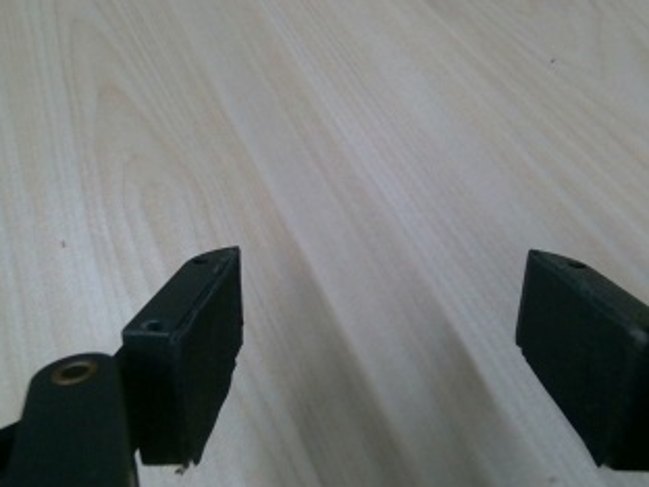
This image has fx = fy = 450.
<question>how far apart the surface at <564, 17> and the surface at <127, 194>
Use cm. A rough figure will do. Spell it out.</question>
<answer>eighteen centimetres</answer>
<question>camera to the surface at <9, 86> distance pls
Use cm. A rough figure will do. Spell it out.</question>
<answer>eighteen centimetres</answer>
<question>What's the range from the camera to the surface at <111, 377> in cm? A rough figure will do. Spell it out.</question>
<answer>six centimetres</answer>
<question>Given 40 centimetres, is the surface at <127, 194> nearer the camera than that?</question>
<answer>yep</answer>
<question>Checking: how far is the surface at <26, 302> from the surface at <111, 377> in cm? A rough figure will do. Spell it out.</question>
<answer>ten centimetres</answer>
